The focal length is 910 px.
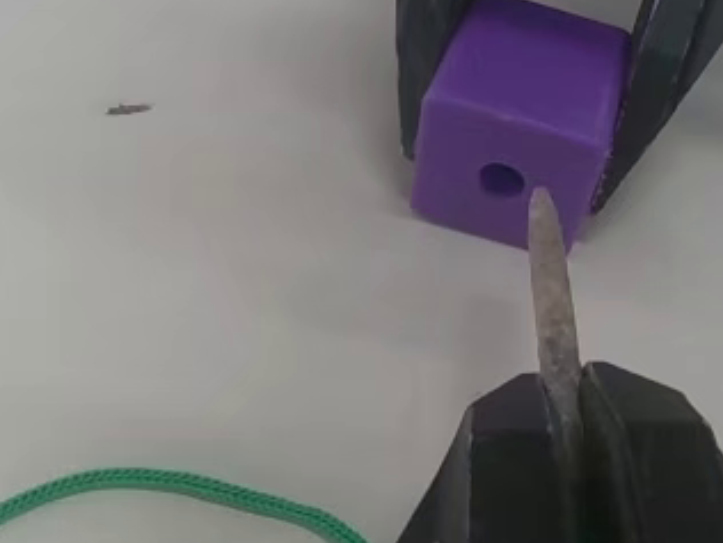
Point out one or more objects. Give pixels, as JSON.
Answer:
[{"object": "lace", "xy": [65, 486]}]

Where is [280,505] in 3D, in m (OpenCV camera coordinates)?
(-0.012, 0.034, 0.133)

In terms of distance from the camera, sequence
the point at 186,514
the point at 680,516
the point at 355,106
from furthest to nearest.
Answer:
the point at 355,106 > the point at 186,514 > the point at 680,516

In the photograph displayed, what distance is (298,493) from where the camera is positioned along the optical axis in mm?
134

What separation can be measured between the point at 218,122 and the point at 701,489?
0.135 meters

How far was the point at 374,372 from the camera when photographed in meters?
0.147

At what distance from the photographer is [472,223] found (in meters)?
0.163

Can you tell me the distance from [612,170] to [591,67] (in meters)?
0.018

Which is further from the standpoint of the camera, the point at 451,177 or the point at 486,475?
the point at 451,177

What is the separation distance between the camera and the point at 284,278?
0.158 m

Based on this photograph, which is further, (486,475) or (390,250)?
(390,250)

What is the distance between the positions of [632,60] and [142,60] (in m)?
0.100

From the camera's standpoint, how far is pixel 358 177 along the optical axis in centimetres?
17.3

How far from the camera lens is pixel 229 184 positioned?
0.563 ft

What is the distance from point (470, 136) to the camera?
0.489 ft

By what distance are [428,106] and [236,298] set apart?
45mm

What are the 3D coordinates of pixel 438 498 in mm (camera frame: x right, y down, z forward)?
(6, 19, 74)

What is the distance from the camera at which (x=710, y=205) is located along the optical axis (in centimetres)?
16.9
